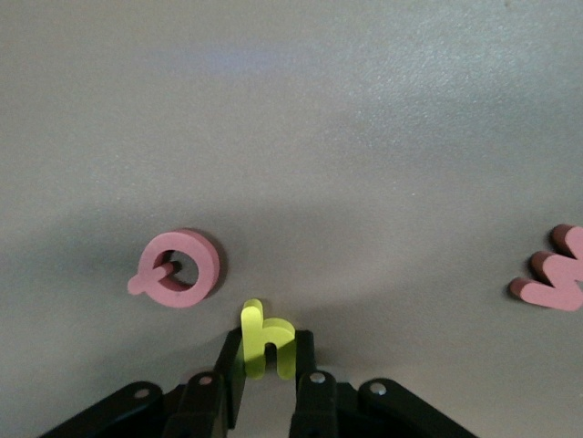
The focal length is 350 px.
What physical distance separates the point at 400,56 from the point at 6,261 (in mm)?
189

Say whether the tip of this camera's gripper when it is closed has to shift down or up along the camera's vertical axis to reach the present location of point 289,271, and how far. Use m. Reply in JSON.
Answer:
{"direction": "up", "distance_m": 0.038}

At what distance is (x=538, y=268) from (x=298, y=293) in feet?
0.328

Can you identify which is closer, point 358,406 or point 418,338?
point 358,406

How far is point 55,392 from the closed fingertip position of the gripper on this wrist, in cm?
10.3

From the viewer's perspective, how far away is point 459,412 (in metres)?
0.160

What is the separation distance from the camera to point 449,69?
0.137m

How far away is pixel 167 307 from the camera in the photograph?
156 millimetres

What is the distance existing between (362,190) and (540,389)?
12.1 cm

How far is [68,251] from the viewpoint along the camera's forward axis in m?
0.153

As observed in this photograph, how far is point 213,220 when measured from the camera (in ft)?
0.490

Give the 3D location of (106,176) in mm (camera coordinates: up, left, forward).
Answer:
(18, 79, 148)

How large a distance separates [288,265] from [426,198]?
0.064 m

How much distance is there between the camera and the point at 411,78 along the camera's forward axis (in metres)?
0.138

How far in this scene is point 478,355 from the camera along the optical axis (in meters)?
0.155

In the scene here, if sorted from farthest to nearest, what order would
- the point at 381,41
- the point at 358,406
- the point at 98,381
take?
the point at 98,381
the point at 381,41
the point at 358,406

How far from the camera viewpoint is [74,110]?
0.144 meters

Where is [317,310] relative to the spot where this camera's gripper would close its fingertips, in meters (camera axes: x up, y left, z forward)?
(0.020, -0.021, -0.010)

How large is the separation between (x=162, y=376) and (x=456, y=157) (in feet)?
0.527

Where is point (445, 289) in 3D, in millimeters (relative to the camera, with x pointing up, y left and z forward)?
(-30, -66, 151)

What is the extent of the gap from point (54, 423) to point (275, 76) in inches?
7.46

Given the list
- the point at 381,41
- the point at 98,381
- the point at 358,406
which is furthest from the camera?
the point at 98,381

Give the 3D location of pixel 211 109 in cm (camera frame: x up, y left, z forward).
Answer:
(4.5, 3.3, 14.2)

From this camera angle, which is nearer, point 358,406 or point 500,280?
point 358,406

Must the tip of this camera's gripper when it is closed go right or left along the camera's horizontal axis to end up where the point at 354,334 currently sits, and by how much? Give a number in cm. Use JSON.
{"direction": "right", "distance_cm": 3.8}

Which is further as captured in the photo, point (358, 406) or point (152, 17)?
point (152, 17)

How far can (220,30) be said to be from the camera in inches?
5.43
